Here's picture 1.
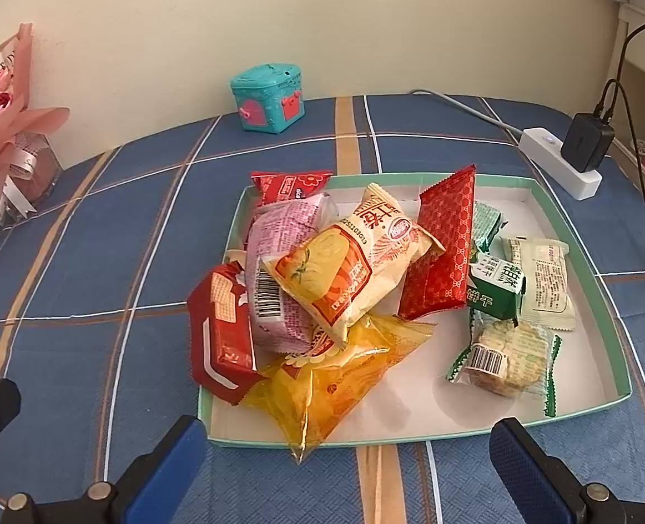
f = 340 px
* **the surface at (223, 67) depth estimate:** 48 cm.
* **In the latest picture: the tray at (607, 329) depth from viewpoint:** 19 cm.
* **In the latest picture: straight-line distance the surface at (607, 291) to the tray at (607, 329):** 7 cm.
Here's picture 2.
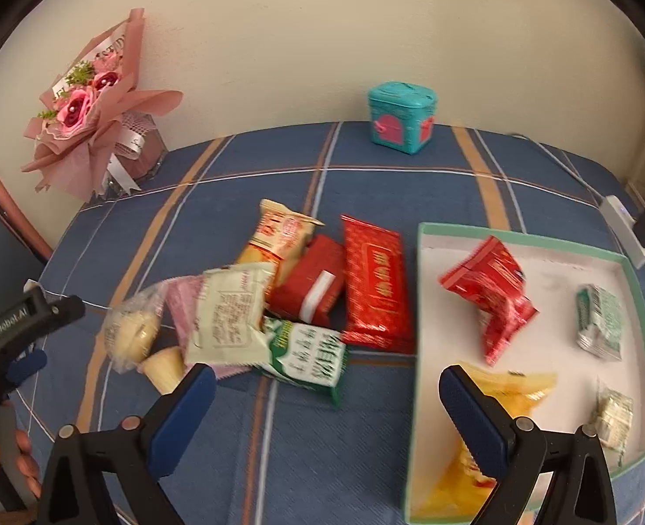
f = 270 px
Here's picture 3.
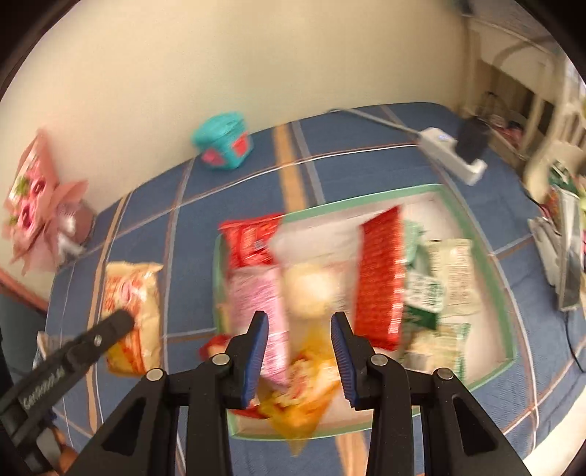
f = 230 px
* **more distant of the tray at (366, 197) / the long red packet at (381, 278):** The tray.
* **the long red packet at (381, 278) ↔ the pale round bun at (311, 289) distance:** 6 cm.
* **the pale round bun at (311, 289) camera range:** 20 cm.
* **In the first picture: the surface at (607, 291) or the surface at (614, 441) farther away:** The surface at (607, 291).
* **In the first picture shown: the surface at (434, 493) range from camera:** 16 cm.
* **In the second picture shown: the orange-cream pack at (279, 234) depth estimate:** 23 cm.
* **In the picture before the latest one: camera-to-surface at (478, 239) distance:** 22 cm.
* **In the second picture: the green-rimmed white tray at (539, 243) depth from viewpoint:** 20 cm.
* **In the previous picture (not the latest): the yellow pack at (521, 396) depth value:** 11 cm.
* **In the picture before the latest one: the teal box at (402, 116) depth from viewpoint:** 30 cm.
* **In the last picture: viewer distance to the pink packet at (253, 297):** 17 cm.
